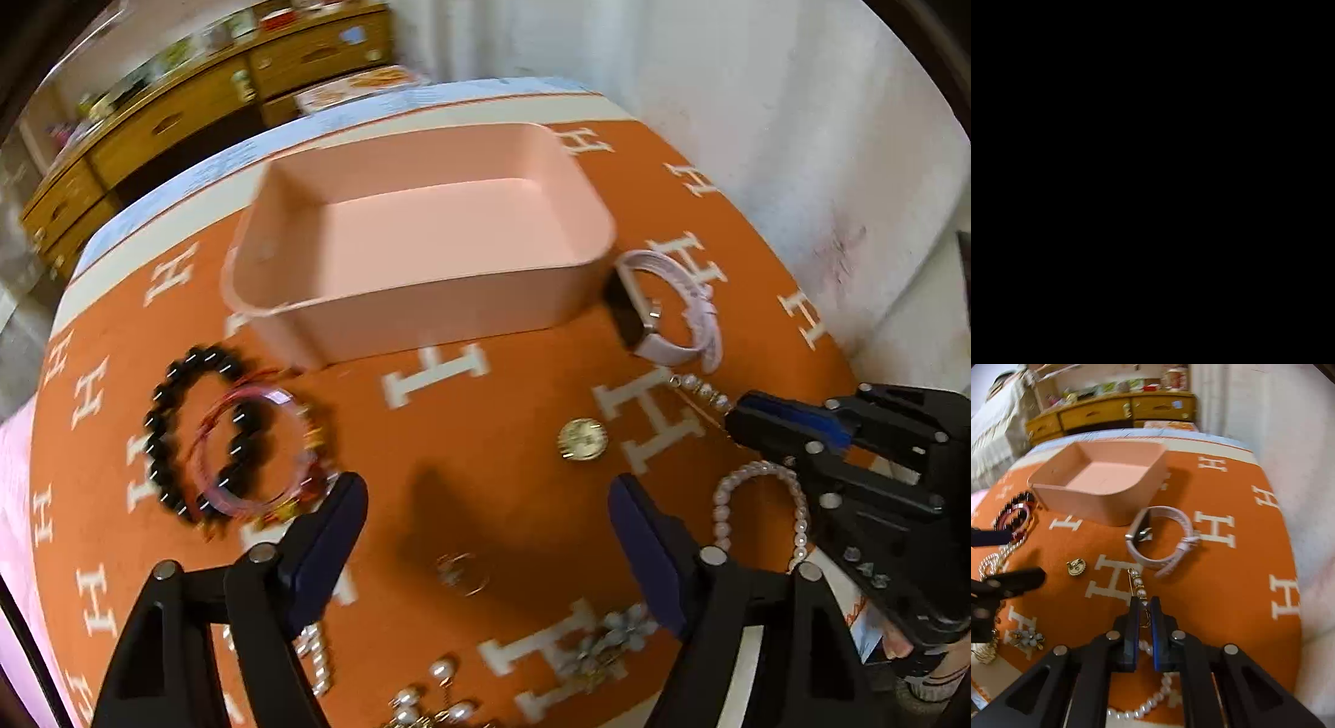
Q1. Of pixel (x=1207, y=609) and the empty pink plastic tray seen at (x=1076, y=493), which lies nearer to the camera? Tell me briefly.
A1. It looks like pixel (x=1207, y=609) is nearer.

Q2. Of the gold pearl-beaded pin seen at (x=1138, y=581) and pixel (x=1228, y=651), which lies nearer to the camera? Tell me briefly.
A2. It looks like pixel (x=1228, y=651) is nearer.

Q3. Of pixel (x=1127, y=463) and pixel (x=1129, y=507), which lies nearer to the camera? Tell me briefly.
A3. It looks like pixel (x=1129, y=507) is nearer.

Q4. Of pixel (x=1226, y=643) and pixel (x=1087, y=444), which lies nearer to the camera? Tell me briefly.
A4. It looks like pixel (x=1226, y=643) is nearer.

